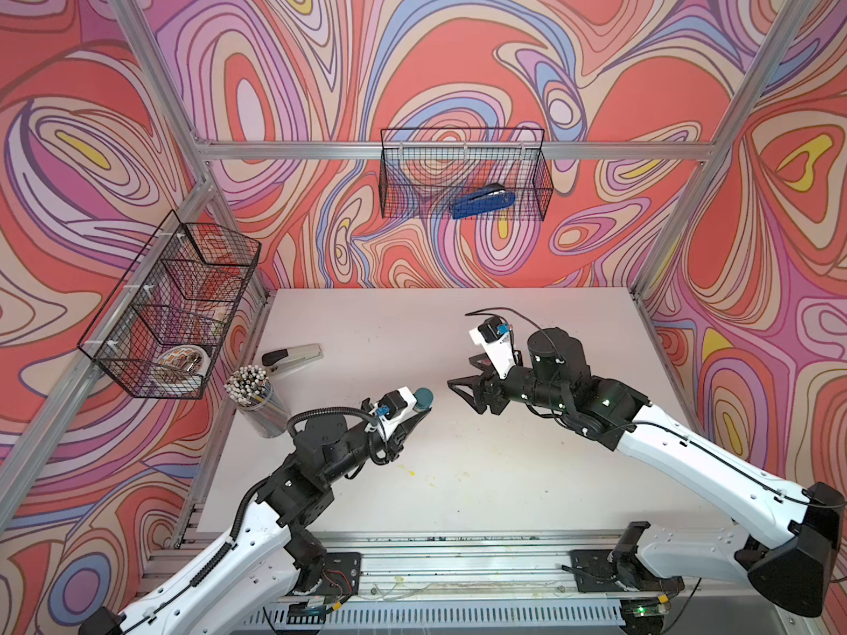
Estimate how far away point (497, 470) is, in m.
0.88
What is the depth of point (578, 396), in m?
0.55
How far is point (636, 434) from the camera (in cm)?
48.5
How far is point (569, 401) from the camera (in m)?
0.53
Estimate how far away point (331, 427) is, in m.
0.55
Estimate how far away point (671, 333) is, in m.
1.11
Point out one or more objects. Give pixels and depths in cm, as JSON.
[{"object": "grey stapler", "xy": [300, 355], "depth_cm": 104.9}]
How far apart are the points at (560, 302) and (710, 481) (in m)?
0.83
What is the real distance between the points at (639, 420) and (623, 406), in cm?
2.6
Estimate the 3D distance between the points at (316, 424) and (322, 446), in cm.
3.5
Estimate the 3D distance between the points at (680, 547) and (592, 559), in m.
0.25
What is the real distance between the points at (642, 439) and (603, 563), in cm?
41.9
